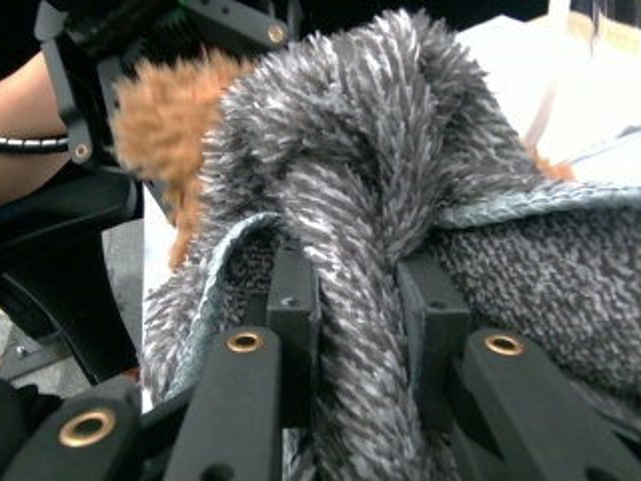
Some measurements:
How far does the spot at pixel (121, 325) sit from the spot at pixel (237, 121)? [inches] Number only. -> 20.6
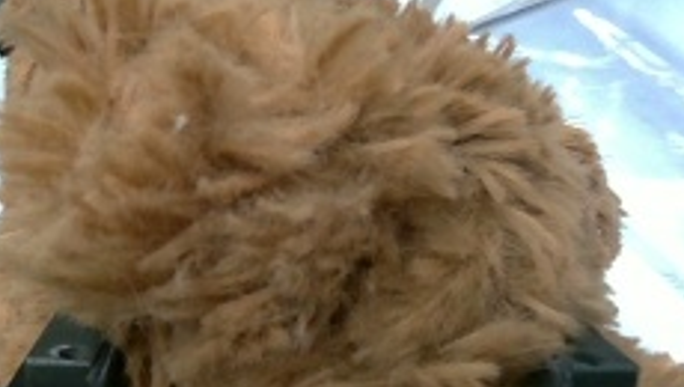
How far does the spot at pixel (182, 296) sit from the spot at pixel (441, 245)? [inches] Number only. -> 1.3
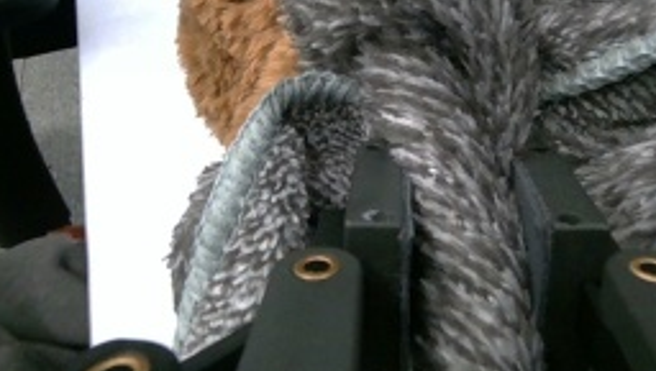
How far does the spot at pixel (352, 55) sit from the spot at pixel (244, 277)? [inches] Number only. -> 1.8
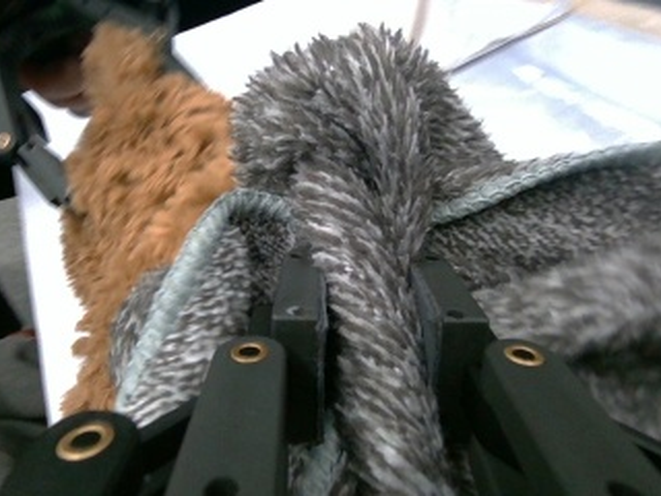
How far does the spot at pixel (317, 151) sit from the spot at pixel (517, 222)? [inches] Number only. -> 1.9
